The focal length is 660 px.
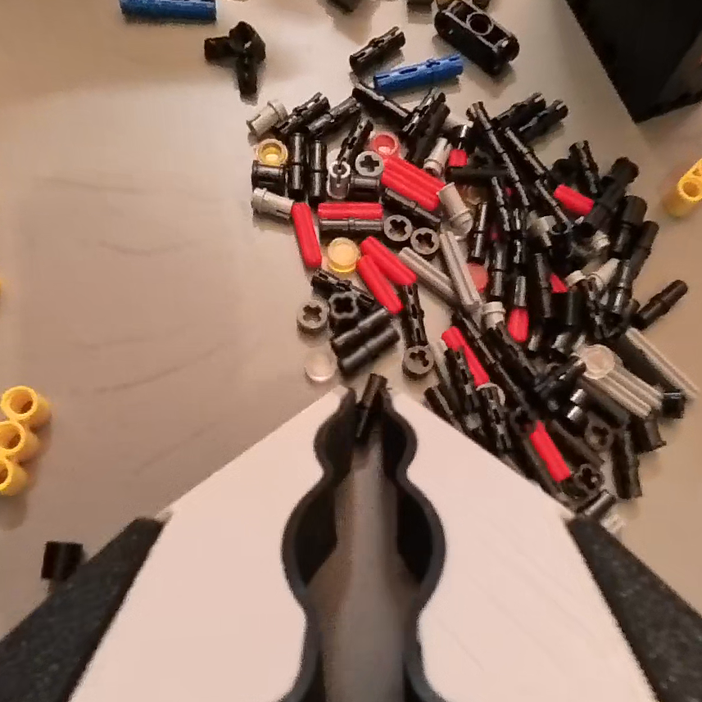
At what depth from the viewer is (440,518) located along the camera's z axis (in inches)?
3.69

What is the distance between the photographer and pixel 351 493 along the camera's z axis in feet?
0.493

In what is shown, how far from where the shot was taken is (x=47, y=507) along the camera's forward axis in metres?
0.145

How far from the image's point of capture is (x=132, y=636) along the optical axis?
0.242 ft

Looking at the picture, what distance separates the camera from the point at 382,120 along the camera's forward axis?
187 millimetres

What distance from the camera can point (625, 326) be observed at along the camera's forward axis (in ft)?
0.539
